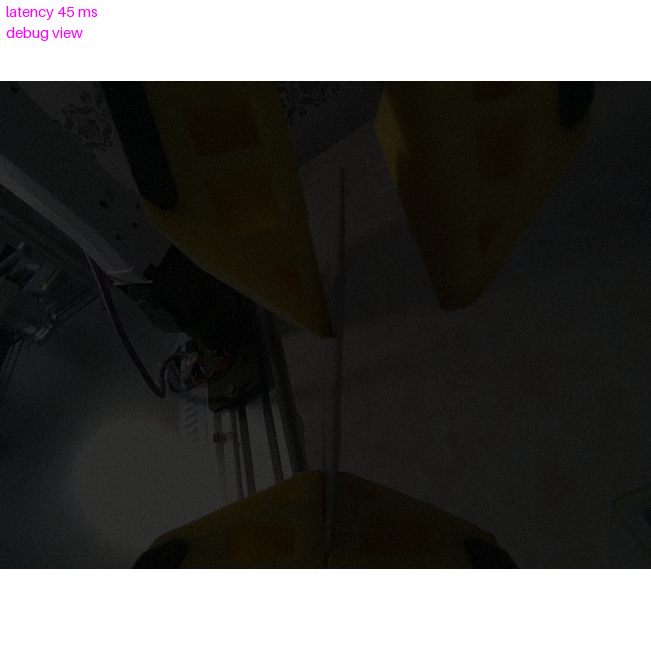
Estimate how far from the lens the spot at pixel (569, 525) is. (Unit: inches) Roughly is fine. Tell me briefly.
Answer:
Approximately 10 inches.
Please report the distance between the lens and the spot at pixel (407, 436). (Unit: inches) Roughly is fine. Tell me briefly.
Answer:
13 inches.
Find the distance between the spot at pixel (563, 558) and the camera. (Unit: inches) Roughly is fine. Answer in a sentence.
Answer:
I'd estimate 10 inches.
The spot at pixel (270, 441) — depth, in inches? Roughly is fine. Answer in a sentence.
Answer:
That's 16 inches.
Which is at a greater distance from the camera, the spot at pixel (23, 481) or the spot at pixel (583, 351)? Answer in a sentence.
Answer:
The spot at pixel (23, 481) is the more distant one.
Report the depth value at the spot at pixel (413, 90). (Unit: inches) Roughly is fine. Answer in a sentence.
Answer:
I'd estimate 3 inches.
